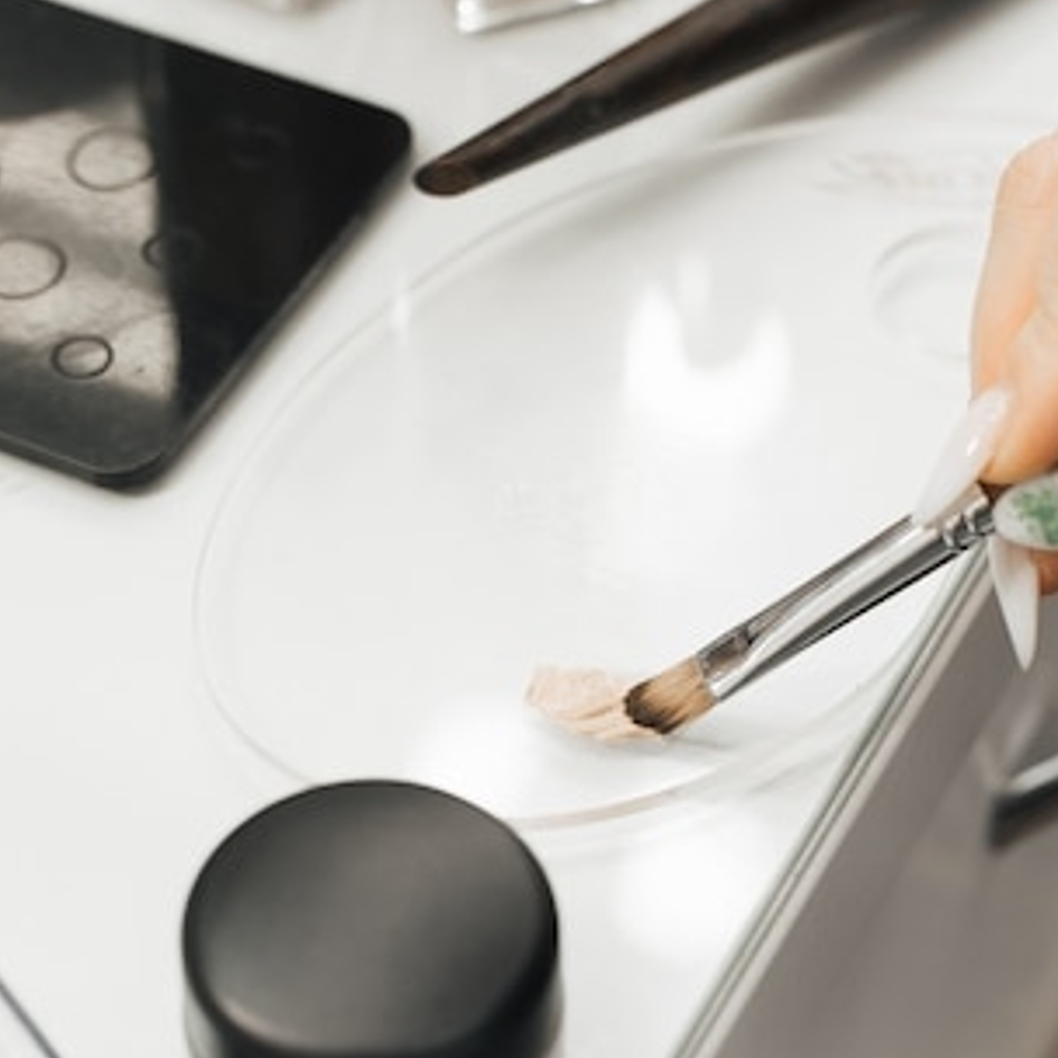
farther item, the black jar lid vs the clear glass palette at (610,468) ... The clear glass palette.
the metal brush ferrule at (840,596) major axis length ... 4 centimeters.
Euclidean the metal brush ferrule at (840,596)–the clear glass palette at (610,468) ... 5 centimeters.
